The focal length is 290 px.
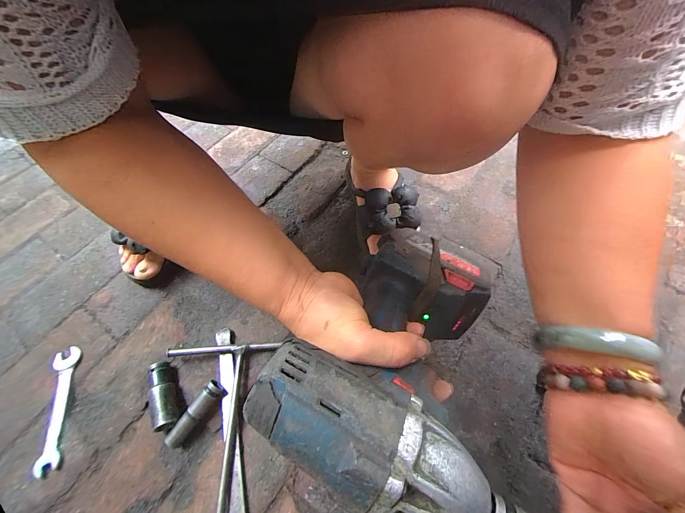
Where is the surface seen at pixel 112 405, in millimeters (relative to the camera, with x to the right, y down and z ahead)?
(-305, 197, 384)

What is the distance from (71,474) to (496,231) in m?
0.669

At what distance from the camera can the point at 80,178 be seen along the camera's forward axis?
18.9 cm

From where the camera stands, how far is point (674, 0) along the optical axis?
0.458ft

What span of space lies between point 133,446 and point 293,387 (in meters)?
0.353

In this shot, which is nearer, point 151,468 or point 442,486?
point 442,486

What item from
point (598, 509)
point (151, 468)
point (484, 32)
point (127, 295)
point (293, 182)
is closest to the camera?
point (484, 32)

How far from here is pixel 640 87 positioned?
0.174 m

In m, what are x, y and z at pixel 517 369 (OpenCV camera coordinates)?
(0.224, 0.146, 0.372)

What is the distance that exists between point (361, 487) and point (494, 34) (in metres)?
0.218

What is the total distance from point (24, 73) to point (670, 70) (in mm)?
354

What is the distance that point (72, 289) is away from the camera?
475 mm

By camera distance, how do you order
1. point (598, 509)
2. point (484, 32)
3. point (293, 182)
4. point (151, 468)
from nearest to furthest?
point (484, 32)
point (598, 509)
point (151, 468)
point (293, 182)

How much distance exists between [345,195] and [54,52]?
1.371 feet

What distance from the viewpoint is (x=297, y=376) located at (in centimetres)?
15.5

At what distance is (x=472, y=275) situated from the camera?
289 mm

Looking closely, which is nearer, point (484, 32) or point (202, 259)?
point (484, 32)

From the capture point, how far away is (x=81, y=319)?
0.453 m

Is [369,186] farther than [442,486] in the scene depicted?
Yes

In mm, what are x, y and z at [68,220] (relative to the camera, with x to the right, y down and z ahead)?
(-521, -69, 551)

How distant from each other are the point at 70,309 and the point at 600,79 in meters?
0.683

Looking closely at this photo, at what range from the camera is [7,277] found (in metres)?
0.506

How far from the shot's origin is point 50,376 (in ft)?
1.340
